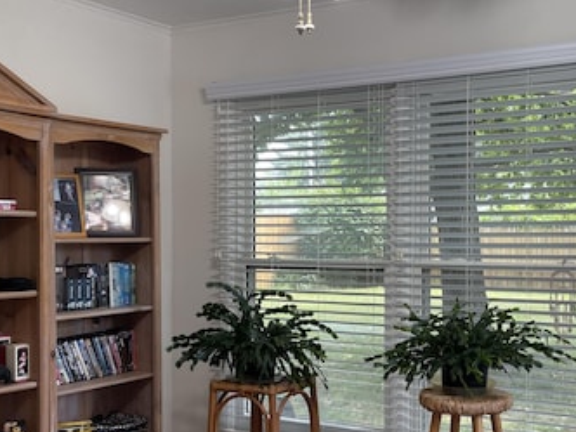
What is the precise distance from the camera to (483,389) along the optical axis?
9.87 feet

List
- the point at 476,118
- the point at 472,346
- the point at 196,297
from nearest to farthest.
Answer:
the point at 472,346
the point at 476,118
the point at 196,297

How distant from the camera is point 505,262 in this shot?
3474 mm

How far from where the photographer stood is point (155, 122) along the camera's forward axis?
4464 mm

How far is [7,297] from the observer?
10.9 feet

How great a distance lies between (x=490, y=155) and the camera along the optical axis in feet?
11.5

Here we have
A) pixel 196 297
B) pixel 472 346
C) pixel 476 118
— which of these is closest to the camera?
pixel 472 346

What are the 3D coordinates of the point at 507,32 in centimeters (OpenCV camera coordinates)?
(94, -79, 349)

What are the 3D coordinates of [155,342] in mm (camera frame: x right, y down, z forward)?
(-609, 588, 3886)

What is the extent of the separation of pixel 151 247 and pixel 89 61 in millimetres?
963

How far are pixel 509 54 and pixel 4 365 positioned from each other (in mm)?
2409

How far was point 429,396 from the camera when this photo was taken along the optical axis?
300 cm

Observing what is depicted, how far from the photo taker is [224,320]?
3.55 meters

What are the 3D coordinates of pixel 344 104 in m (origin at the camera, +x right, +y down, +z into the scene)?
(0.27, -0.52, 3.93)

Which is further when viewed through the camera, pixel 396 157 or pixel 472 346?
pixel 396 157

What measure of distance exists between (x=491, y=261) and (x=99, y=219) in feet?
5.77

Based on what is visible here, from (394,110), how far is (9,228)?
5.67 ft

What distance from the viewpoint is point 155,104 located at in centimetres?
447

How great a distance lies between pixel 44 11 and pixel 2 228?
1045mm

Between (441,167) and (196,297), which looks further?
(196,297)

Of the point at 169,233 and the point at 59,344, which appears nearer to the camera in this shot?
the point at 59,344

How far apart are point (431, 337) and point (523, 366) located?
37 centimetres

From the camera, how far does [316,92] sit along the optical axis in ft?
13.2
